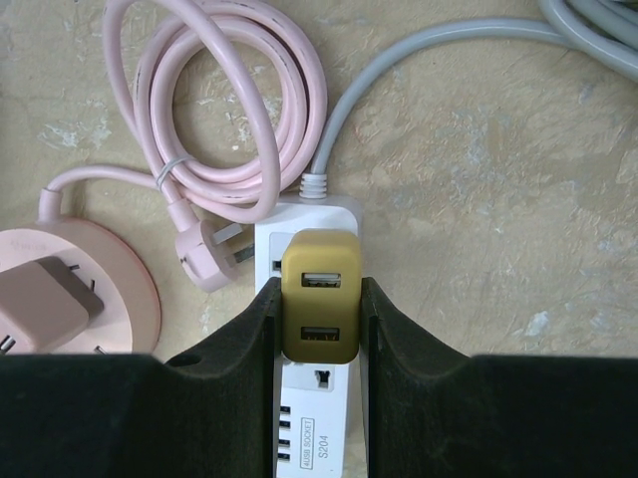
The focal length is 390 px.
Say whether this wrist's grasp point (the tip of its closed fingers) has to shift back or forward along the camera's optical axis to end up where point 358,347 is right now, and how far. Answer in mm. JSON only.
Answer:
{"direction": "back", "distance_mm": 21}

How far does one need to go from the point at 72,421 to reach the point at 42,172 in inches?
9.79

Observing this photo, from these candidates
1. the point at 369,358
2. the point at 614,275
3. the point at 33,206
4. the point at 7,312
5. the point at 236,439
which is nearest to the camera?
the point at 236,439

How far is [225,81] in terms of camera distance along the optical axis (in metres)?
0.197

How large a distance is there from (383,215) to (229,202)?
7.8 cm

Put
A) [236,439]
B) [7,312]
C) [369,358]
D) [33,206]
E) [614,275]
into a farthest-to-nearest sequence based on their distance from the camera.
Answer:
[33,206] > [614,275] > [7,312] > [369,358] > [236,439]

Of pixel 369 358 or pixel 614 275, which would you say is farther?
pixel 614 275

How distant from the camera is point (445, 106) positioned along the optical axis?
0.611 feet

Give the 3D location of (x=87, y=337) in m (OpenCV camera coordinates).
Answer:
(-0.133, 0.052, 0.216)

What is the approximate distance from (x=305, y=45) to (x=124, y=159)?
0.119 metres

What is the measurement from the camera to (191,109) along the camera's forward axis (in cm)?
20.3

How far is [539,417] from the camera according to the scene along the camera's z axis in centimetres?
3.1

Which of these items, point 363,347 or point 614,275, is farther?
point 614,275

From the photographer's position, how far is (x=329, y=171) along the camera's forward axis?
0.202 meters

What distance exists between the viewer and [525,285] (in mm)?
204

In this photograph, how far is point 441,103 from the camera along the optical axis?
0.611ft

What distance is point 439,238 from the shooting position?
8.02 inches

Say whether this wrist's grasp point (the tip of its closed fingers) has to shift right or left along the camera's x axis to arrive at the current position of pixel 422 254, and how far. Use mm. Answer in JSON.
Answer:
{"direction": "right", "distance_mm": 52}

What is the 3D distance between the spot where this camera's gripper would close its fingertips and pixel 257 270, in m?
0.048

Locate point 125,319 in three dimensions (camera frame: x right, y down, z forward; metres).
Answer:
(-0.110, 0.041, 0.212)

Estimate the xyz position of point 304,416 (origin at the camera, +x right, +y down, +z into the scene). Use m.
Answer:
(-0.011, 0.092, 0.208)

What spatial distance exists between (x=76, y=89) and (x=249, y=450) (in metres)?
0.221

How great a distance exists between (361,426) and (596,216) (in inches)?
6.92

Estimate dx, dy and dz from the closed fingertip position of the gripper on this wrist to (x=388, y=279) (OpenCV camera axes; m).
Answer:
(0.035, 0.003, 0.064)

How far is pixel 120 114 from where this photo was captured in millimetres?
208

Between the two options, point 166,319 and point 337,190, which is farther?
point 166,319

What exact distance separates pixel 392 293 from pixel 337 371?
0.051m
